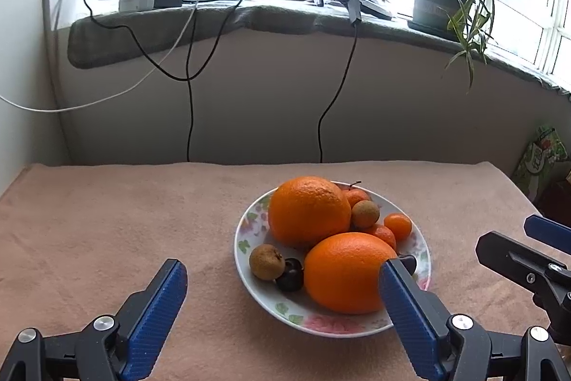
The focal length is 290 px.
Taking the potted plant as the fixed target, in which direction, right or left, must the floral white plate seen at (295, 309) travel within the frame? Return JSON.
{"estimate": "right"}
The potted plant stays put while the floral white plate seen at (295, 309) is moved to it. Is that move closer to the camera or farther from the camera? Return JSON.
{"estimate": "farther"}
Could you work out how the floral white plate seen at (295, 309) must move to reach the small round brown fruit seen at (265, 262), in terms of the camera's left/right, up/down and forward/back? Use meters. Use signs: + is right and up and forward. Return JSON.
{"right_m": -0.022, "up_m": 0.037, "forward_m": 0.006}
